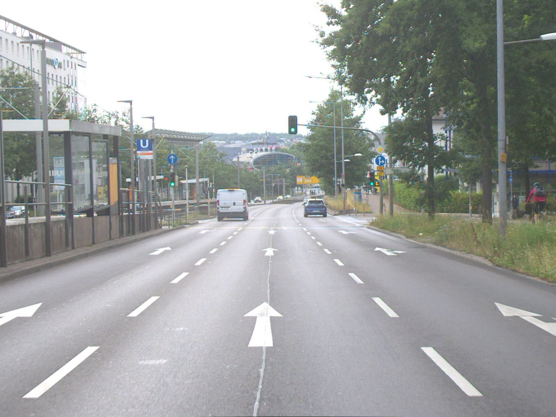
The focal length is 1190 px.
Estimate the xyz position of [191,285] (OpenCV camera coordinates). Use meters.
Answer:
(-1.47, 1.30, 20.33)

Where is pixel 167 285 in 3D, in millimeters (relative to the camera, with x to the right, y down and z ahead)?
(-1877, 1297, 20286)

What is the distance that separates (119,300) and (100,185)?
18.4m

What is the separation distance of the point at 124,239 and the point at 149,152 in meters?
15.7

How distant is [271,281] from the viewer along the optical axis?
2115cm

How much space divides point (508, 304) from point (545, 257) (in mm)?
7473

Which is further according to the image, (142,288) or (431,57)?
(431,57)

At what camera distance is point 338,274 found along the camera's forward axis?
76.6ft

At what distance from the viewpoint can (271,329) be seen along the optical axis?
1360 centimetres

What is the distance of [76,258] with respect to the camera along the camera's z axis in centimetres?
2731

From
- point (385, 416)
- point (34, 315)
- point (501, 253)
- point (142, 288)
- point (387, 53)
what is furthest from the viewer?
point (387, 53)

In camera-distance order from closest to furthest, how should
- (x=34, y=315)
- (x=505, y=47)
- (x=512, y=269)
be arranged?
(x=34, y=315) → (x=512, y=269) → (x=505, y=47)

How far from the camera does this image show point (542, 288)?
19.5 metres

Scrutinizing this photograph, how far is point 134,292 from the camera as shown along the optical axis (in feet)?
61.0

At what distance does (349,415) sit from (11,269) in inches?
607

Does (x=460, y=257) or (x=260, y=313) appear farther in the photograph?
(x=460, y=257)

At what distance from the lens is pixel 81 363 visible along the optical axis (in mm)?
10930

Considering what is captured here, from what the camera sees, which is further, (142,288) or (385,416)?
(142,288)

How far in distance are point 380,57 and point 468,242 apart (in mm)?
6429

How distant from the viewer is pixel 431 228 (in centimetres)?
4565

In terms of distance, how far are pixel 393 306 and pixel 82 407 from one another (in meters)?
8.39

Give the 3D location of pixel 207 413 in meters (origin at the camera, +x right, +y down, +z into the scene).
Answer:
(-0.49, 1.43, 8.38)

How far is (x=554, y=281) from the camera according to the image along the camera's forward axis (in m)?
21.1
